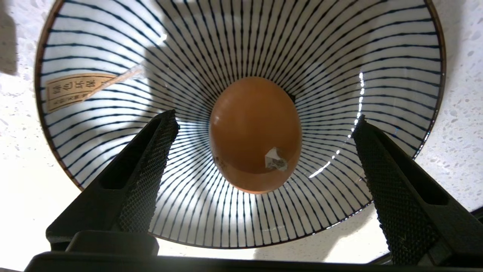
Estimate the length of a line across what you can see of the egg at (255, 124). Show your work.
Physical span ≈ 5.3 cm
Endpoints: (255, 76), (255, 193)
Apparent span = 193 - 76 = 117 px
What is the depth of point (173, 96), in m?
0.12
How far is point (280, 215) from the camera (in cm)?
17.9
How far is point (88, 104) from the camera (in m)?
0.12
